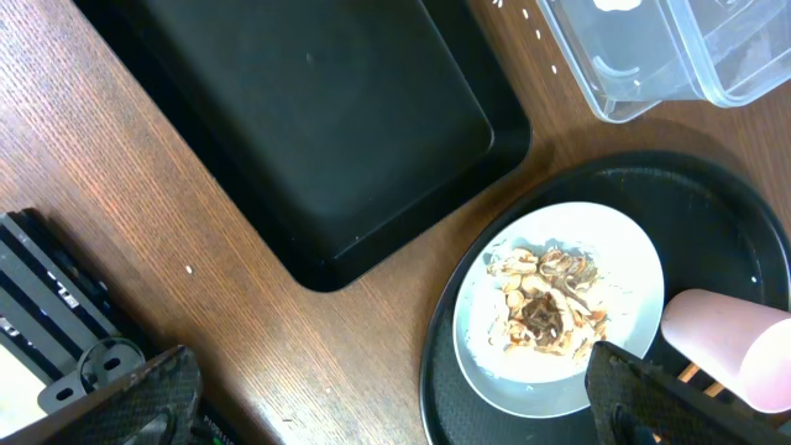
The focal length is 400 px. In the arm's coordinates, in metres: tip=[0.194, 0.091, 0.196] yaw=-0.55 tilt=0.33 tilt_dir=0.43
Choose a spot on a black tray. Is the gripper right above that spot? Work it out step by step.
Black tray: pixel (339, 104)
Where the gripper would land: (343, 217)
Offset right in the picture ≈ -0.001 m
Offset up in the picture ≈ 0.080 m
Picture right, in the arm's axes = (cos(yaw), sin(yaw)) = (cos(-0.55), sin(-0.55)) = (0.853, -0.523)
Picture up, in the arm's axes = (-sin(yaw), cos(yaw)) = (0.523, 0.853)
Move = offset right · picture right + offset up · picture up = -0.001 · (0.853, -0.523) + 0.080 · (0.523, 0.853) = (0.041, 0.069) m
Target = tip + move = (0.194, 0.091) + (0.041, 0.069) = (0.235, 0.160) m
Length of the move = √(0.041² + 0.069²) = 0.080 m
Lined up (within 0.02 m)? 0.080 ≥ 0.02, so no
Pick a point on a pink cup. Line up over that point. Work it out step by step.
Pink cup: pixel (726, 331)
Where the gripper would land: (343, 217)
Offset right in the picture ≈ 0.287 m
Offset up in the picture ≈ -0.085 m
Picture right, in the arm's axes = (cos(yaw), sin(yaw)) = (cos(-0.55), sin(-0.55)) = (0.853, -0.523)
Picture up, in the arm's axes = (-sin(yaw), cos(yaw)) = (0.523, 0.853)
Move = offset right · picture right + offset up · picture up = 0.287 · (0.853, -0.523) + (-0.085) · (0.523, 0.853) = (0.200, -0.223) m
Target = tip + move = (0.194, 0.091) + (0.200, -0.223) = (0.394, -0.132) m
Length of the move = √(0.200² + (-0.223)²) = 0.300 m
Lined up to begin with (within 0.02 m)? 0.300 ≥ 0.02, so no
